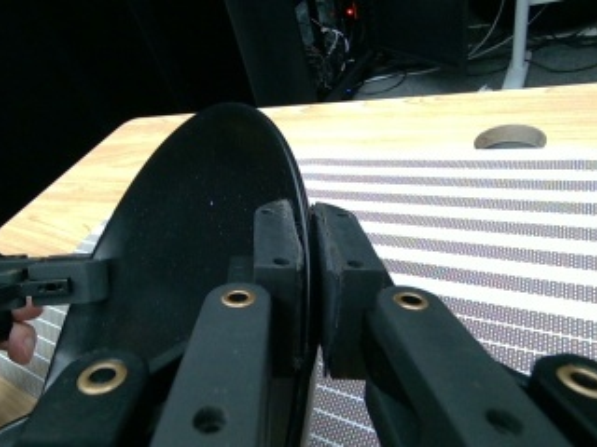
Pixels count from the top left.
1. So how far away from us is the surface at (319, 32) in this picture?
166.8 cm.
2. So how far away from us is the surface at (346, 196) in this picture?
34.1 cm.
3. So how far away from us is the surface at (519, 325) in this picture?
22.2 cm.
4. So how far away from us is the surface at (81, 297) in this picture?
21.1 cm.
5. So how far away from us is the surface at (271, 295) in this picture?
8.0 cm.
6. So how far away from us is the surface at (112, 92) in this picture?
133.9 cm.
